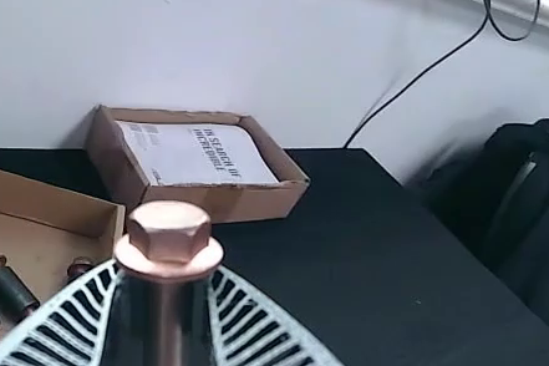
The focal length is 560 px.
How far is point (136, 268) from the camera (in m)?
0.12
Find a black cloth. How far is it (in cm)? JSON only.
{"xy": [533, 206], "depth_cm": 90.2}
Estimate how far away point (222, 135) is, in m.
0.62
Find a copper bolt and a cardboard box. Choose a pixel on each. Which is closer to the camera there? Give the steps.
Copper bolt: pixel (167, 249), depth ~ 11.6 cm
Cardboard box: pixel (228, 202), depth ~ 53.7 cm
Compare the depths: 11.6 < 53.7
Closer to the camera: copper bolt
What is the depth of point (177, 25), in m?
0.51
